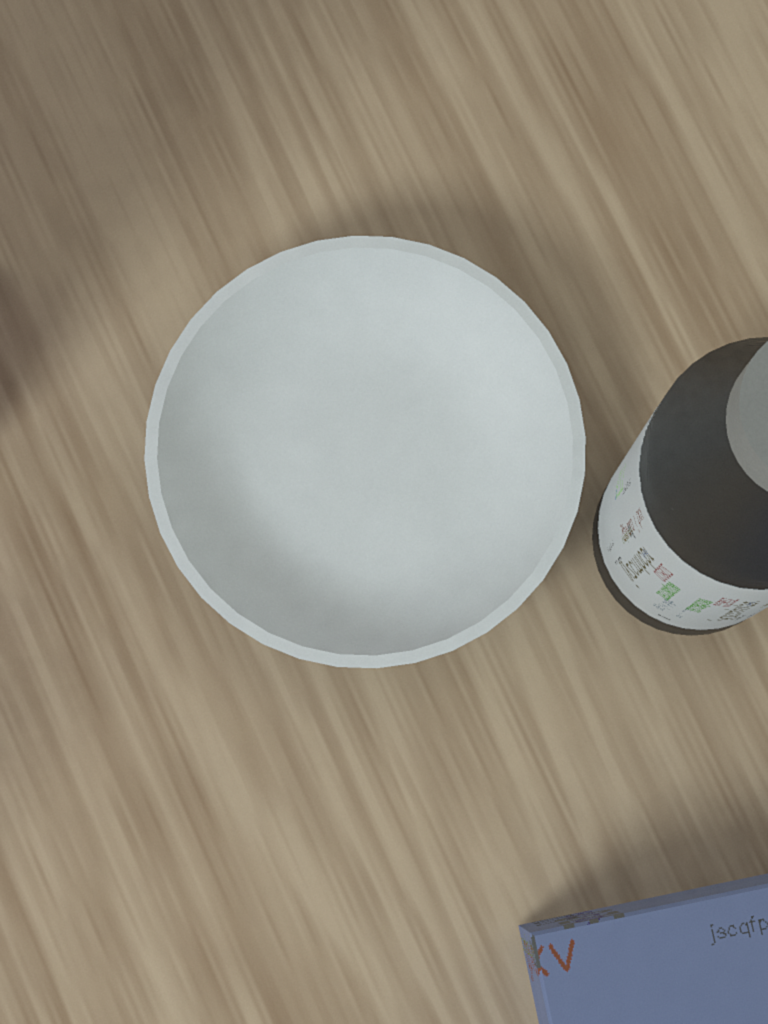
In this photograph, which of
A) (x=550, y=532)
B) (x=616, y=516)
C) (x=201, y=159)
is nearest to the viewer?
(x=616, y=516)

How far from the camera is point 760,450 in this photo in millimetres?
330

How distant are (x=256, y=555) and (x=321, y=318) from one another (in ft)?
0.202

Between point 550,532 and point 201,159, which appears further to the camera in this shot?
point 201,159

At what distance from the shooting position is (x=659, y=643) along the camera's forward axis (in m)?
0.476

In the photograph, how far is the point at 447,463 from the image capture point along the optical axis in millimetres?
479

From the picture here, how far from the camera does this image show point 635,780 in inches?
18.50

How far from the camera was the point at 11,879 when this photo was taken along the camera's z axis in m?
0.466

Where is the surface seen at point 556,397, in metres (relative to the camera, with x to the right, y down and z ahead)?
(0.042, -0.028, 0.466)

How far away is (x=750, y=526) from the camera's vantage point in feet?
1.175

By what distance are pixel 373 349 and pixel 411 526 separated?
46mm

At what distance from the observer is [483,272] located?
0.469m

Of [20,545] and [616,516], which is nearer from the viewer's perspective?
[616,516]

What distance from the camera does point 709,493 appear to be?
359 millimetres

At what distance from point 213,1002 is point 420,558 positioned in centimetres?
11.8

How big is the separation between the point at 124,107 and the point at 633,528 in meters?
0.184

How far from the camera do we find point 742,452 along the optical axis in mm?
337

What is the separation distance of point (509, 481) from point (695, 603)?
0.234 feet

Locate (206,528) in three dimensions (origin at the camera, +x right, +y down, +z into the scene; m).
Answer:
(-0.043, 0.004, 0.468)

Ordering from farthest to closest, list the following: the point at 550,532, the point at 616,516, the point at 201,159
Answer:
the point at 201,159 > the point at 550,532 > the point at 616,516

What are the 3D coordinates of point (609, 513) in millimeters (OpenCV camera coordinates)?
(52, 0, 442)

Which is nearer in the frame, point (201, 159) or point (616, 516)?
point (616, 516)

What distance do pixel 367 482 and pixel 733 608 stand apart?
0.104 meters
